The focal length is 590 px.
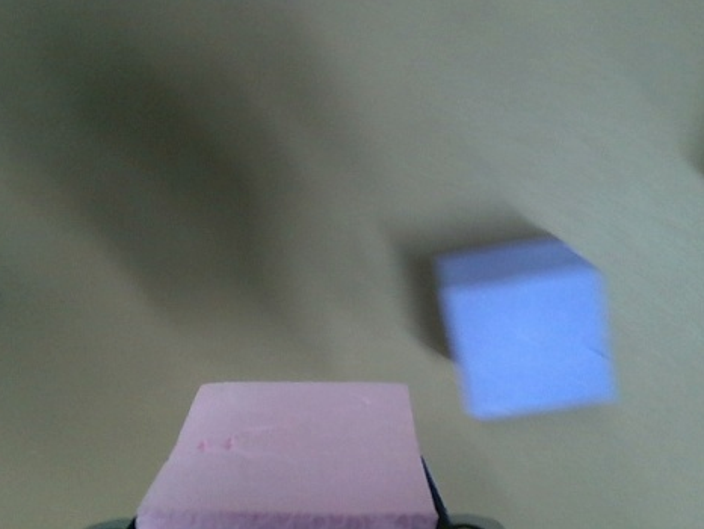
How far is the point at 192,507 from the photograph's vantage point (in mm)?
114

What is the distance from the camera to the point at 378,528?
11.2 cm

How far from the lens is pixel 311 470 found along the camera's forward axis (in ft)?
0.413

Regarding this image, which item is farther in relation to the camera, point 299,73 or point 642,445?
point 642,445

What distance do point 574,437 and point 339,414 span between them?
0.675 feet

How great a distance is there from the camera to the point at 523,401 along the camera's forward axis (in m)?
0.243

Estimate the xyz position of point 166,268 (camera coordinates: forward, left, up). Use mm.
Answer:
(308, 98, -2)

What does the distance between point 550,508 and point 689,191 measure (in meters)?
0.181

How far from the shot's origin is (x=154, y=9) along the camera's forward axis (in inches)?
10.83

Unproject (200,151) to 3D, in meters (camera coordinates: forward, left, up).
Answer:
(0.290, 0.076, 0.056)

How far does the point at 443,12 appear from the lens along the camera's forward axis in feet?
0.869

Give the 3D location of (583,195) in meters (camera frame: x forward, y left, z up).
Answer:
(0.279, -0.110, 0.033)

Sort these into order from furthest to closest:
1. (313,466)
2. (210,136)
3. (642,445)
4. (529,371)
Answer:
(642,445)
(210,136)
(529,371)
(313,466)

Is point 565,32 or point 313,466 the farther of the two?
point 565,32

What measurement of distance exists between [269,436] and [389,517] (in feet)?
0.131

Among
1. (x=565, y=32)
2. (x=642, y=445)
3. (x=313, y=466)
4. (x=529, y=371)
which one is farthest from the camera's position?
(x=642, y=445)

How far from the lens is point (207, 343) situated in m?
0.317

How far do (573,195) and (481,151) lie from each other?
4.9 cm

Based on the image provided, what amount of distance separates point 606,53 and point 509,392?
0.514ft

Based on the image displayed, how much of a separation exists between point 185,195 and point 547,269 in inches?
7.02

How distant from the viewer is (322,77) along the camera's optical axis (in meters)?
0.276

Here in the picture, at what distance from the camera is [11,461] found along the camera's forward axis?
349mm
